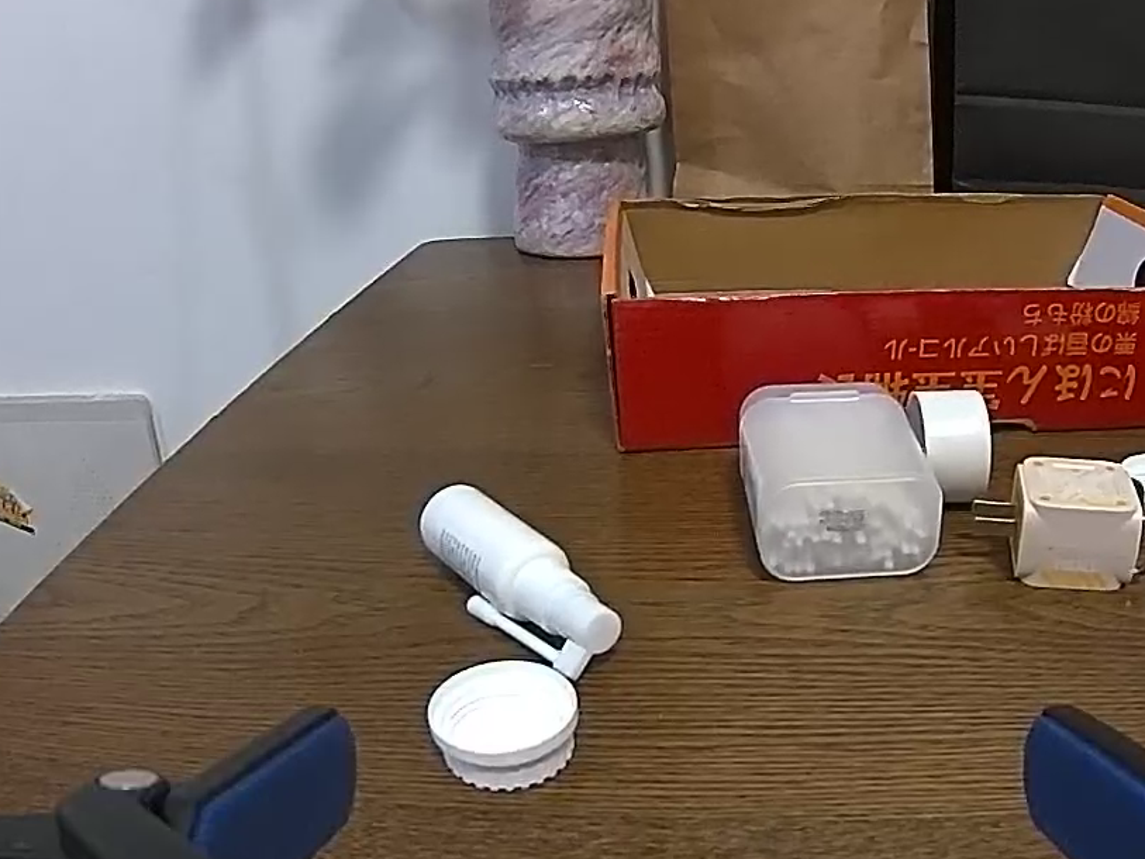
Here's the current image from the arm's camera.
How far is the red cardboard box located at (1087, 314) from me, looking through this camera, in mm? 451
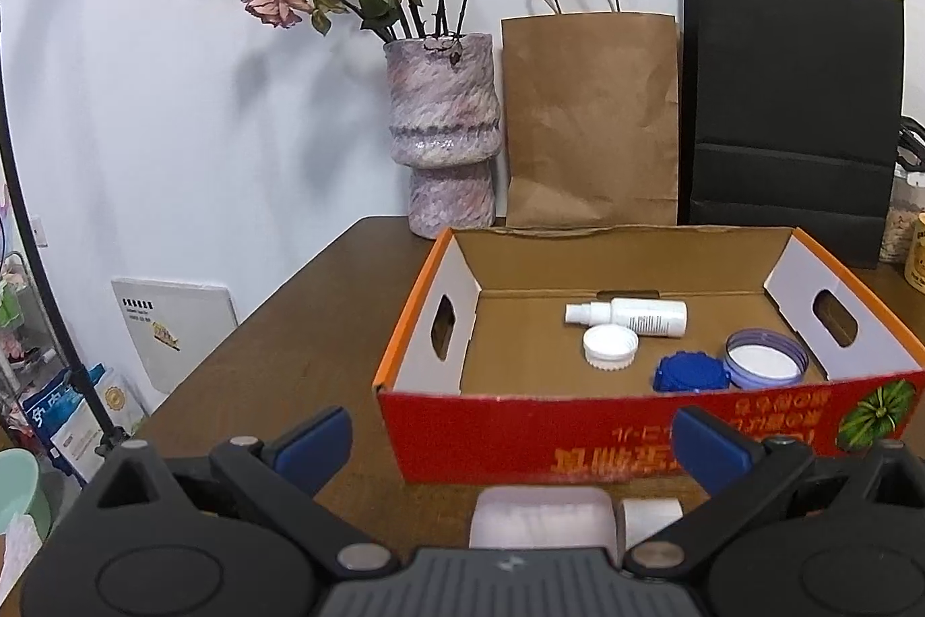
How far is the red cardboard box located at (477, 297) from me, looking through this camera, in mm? 453
